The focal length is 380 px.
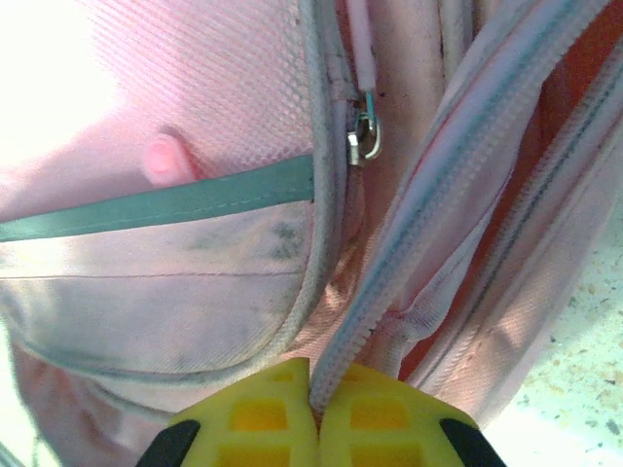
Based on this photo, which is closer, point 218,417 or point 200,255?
point 218,417

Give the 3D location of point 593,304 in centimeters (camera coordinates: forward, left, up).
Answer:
(12.8, -9.6, -2.3)

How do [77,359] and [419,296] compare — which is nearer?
[419,296]

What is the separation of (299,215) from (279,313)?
33 mm

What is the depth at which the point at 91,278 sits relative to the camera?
0.521 ft

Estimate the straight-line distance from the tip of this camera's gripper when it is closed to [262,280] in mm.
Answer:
44

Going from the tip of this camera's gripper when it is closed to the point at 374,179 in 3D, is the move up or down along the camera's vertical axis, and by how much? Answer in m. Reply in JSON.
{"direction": "up", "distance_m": 0.054}

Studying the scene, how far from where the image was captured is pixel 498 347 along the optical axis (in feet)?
0.400

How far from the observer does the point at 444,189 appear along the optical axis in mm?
74

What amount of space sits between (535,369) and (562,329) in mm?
18

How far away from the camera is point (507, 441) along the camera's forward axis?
0.480 feet

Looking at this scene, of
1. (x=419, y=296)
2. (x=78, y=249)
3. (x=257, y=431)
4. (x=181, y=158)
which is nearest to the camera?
(x=257, y=431)

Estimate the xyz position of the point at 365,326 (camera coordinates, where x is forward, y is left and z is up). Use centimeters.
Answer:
(7.6, -1.1, -1.8)

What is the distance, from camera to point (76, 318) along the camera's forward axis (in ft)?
0.543

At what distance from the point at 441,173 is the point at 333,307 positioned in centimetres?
6.9

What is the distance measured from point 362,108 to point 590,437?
138 mm

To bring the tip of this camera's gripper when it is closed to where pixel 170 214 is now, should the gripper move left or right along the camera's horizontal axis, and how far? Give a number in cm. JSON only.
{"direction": "left", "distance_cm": 5.3}

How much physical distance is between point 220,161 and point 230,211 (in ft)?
0.056

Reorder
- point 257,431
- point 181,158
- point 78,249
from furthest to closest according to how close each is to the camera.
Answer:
point 78,249 → point 181,158 → point 257,431

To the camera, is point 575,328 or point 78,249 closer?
point 575,328

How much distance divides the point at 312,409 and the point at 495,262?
76 millimetres

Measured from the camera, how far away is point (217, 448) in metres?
0.058

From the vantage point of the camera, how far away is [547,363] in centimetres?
13.7

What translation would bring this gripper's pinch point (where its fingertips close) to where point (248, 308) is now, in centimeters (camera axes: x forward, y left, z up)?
(3.7, 2.3, 1.0)

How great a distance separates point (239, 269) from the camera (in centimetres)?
13.1

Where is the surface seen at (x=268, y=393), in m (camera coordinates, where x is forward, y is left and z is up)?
(0.073, 0.009, -0.030)

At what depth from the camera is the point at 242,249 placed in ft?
0.425
